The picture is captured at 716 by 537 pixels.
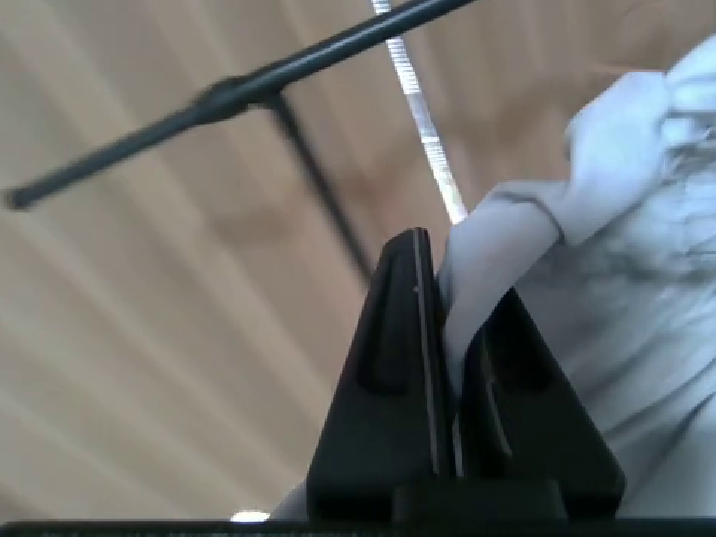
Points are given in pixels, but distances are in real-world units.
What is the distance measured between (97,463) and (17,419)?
18.3 cm

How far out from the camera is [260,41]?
2.062ft

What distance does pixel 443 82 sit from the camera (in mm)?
650

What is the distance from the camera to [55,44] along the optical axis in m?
0.614

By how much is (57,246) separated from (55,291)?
88mm

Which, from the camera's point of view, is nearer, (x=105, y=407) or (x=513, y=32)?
(x=513, y=32)

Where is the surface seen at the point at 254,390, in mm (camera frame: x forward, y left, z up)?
(971, 200, -238)

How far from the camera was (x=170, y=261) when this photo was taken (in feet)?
2.602

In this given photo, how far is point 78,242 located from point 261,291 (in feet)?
0.917

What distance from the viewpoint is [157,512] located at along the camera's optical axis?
119.0 cm

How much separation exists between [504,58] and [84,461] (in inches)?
44.28

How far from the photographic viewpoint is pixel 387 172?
28.59 inches

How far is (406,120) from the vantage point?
677mm

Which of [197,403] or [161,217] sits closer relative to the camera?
[161,217]

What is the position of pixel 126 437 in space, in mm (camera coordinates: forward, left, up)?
(1030, 471, -346)

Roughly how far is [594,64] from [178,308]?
0.749 m

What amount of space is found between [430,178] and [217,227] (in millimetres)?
332

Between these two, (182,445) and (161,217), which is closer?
(161,217)

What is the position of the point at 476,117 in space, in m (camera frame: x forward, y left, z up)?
(0.680, -0.169, 0.216)

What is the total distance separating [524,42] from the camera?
63.1 centimetres

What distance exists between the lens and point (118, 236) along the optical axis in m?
0.765
